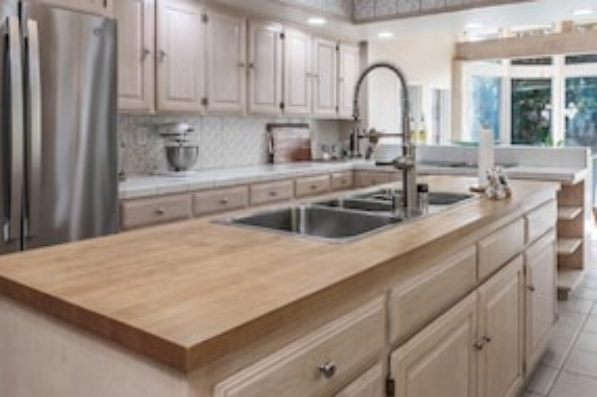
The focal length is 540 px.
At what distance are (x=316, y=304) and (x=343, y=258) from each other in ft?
0.83

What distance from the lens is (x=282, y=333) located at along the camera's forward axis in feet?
3.49

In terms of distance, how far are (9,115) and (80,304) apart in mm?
1569

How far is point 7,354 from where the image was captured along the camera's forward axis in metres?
1.34

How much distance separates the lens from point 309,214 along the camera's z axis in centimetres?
213

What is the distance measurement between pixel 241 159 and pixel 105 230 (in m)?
1.96

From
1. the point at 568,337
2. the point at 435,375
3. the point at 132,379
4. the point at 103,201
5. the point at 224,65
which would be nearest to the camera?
the point at 132,379

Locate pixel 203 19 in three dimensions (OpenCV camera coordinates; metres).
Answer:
(-0.64, -1.25, 3.73)

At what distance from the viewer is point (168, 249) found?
59.9 inches

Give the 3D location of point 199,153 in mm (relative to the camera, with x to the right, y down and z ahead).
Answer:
(-731, -360, 4184)

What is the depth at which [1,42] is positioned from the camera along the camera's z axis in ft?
7.51

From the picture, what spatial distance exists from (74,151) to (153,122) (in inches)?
53.3

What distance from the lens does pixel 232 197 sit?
3659 millimetres

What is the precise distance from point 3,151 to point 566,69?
7.78 metres

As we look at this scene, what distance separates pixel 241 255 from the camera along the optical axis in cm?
142

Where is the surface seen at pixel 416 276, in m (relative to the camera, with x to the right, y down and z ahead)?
(0.33, 0.21, 1.48)

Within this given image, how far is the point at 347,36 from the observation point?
200 inches

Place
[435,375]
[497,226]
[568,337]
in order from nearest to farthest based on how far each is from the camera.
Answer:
[435,375] < [497,226] < [568,337]

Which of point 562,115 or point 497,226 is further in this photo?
point 562,115

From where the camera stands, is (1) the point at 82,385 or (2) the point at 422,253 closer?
(1) the point at 82,385

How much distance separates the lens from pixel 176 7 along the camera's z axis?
11.6 ft

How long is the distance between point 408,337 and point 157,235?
800mm

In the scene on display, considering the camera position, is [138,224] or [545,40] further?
[545,40]
